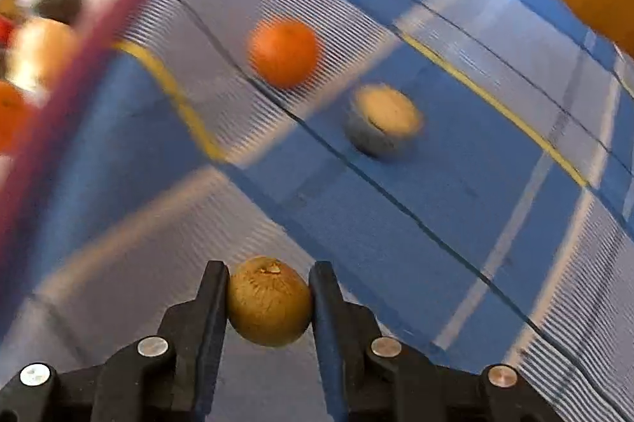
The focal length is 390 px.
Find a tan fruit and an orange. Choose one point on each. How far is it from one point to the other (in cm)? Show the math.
Tan fruit: at (267, 296), depth ≈ 10.2 cm
Orange: at (281, 46), depth ≈ 20.0 cm
Gap across the image ≈ 10.0 cm
Depth gap = 20.0 - 10.2 = 9.8 cm
Total distance = √(gap across the image² + depth gap²) = √(10.0² + 9.8²) = 14.0 cm
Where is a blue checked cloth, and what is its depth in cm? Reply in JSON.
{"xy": [561, 227], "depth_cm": 18.2}
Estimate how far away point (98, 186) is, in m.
0.171
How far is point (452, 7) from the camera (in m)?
0.275
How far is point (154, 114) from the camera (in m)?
0.186
